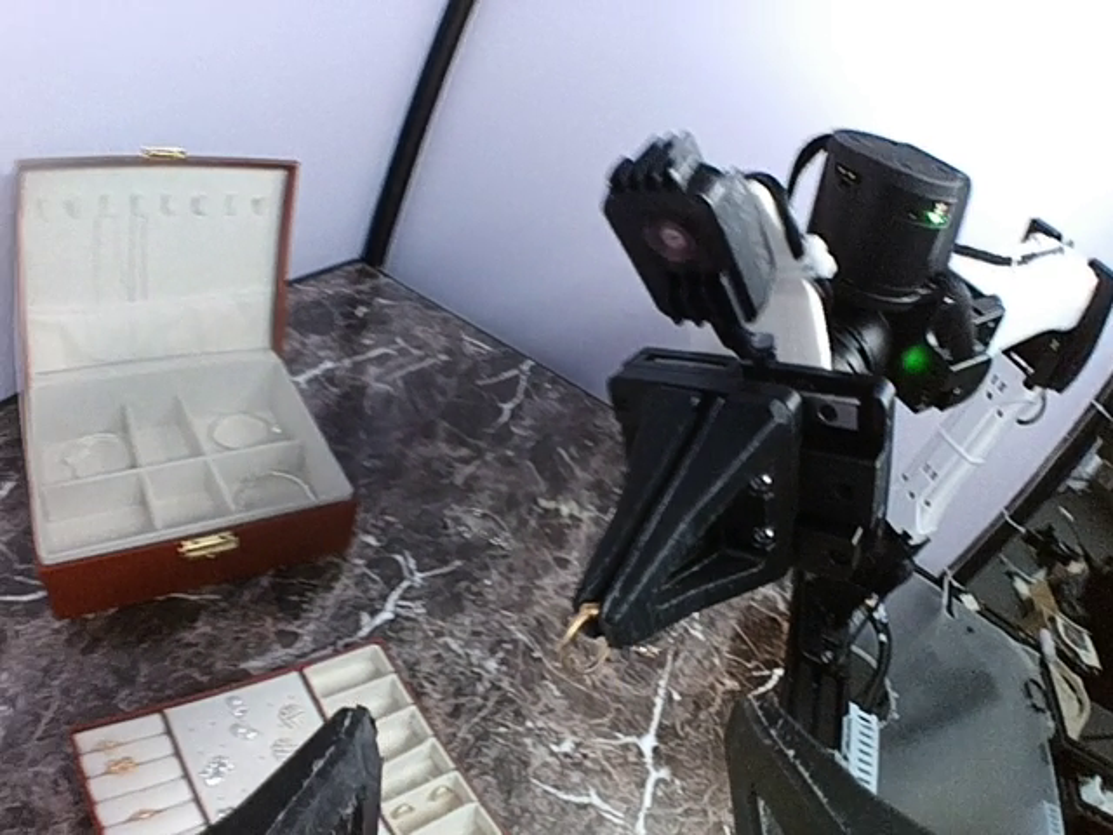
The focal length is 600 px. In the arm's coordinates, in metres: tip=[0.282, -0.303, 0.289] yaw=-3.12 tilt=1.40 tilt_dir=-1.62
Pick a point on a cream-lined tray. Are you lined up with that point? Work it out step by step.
Cream-lined tray: at (167, 769)
Where the gripper would land if it went straight down: below the picture
Offset right in the picture ≈ -0.120 m
Offset up in the picture ≈ 0.046 m
Picture right, in the arm's axes = (cos(yaw), sin(yaw)) = (cos(-3.12), sin(-3.12)) = (-1.000, -0.022)
Picture up, in the arm's axes = (-sin(yaw), cos(yaw)) = (0.022, -1.000)
Move = offset right · picture right + offset up · picture up = -0.120 · (-1.000, -0.022) + 0.046 · (0.022, -1.000) = (0.121, -0.043) m
Goal = tip + move = (0.282, -0.303) + (0.121, -0.043) = (0.403, -0.346) m
Distance to move = √(0.121² + (-0.043)²) = 0.128 m
Lined up (within 0.02 m)? 0.128 ≥ 0.02, so no
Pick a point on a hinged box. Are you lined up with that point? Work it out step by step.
Hinged box: at (183, 470)
Where the gripper would land if it went straight down: below the picture
Offset right in the picture ≈ -0.196 m
Offset up in the picture ≈ 0.253 m
Picture right, in the arm's axes = (cos(yaw), sin(yaw)) = (cos(-3.12), sin(-3.12)) = (-1.000, -0.022)
Picture up, in the arm's axes = (-sin(yaw), cos(yaw)) = (0.022, -1.000)
Move = offset right · picture right + offset up · picture up = -0.196 · (-1.000, -0.022) + 0.253 · (0.022, -1.000) = (0.202, -0.249) m
Goal = tip + move = (0.282, -0.303) + (0.202, -0.249) = (0.484, -0.552) m
Distance to move = √(0.202² + (-0.249)²) = 0.321 m
Lined up (within 0.02 m)? 0.321 ≥ 0.02, so no
